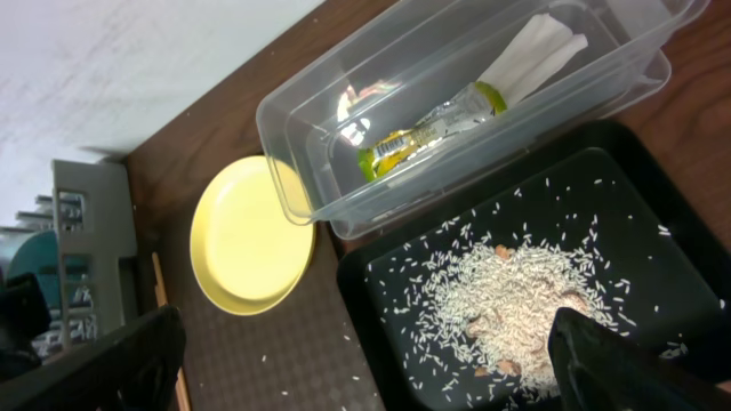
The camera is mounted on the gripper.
Looking at this photo, is the spot at pixel <307, 291> farther from the camera than the spot at pixel <648, 313>?
[A] No [B] Yes
B
What distance separates the spot at pixel <197, 274> from the camera?
[A] 46.0 cm [B] 24.6 cm
A
I want to know how far the spot at pixel <191, 233> is from the camera.
[A] 47.3 cm [B] 176.3 cm [C] 91.3 cm
A
what is distance of the spot at pixel <337, 371> to the camera
[A] 13.5 cm [B] 22.5 cm [C] 8.1 cm [D] 37.5 cm
D
